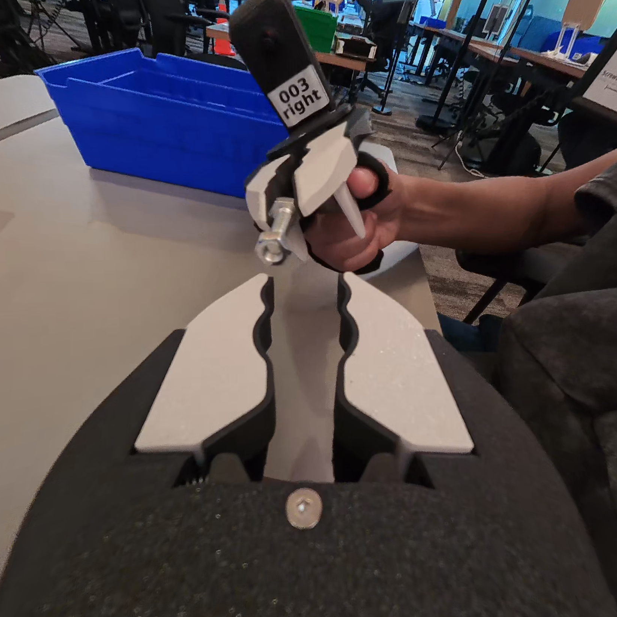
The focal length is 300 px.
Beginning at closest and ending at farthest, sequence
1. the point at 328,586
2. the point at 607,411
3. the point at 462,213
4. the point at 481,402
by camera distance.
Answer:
1. the point at 328,586
2. the point at 481,402
3. the point at 607,411
4. the point at 462,213

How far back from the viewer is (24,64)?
226.7 centimetres

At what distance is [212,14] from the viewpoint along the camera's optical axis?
71.33 inches

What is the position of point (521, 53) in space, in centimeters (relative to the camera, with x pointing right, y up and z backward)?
(141.8, 170.6, -194.2)

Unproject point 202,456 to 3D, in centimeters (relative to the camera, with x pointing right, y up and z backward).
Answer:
(-2.2, -3.0, -6.3)

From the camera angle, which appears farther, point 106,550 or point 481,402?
point 481,402

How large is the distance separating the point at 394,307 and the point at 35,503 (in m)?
0.098

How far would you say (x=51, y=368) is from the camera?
0.692ft

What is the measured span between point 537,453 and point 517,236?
0.407 metres

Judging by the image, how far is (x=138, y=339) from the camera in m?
0.237

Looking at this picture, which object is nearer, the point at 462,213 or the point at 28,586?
the point at 28,586

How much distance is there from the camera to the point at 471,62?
296.8 cm

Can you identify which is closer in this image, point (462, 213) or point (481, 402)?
point (481, 402)

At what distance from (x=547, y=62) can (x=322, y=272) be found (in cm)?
231.2

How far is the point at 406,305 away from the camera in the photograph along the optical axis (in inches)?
12.20

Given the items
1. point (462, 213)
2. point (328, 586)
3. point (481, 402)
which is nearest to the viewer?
point (328, 586)

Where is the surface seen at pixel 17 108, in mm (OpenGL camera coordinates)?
(-471, 326, -478)

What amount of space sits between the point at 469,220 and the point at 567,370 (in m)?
0.188

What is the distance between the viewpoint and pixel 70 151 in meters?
0.415

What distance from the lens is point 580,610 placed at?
0.143 feet

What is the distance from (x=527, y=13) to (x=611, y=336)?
10.932ft

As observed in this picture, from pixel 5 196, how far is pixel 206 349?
0.410 m

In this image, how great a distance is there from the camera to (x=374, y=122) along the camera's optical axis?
3.195 meters
